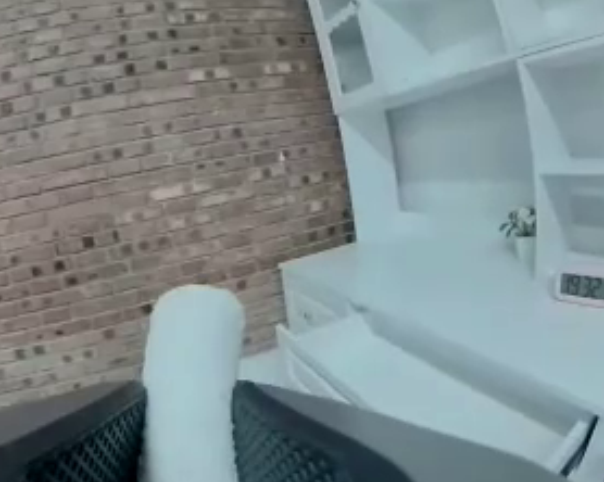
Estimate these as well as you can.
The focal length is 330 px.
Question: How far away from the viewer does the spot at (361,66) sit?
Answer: 122 cm.

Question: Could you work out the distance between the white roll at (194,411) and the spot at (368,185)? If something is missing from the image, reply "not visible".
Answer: 134 cm.

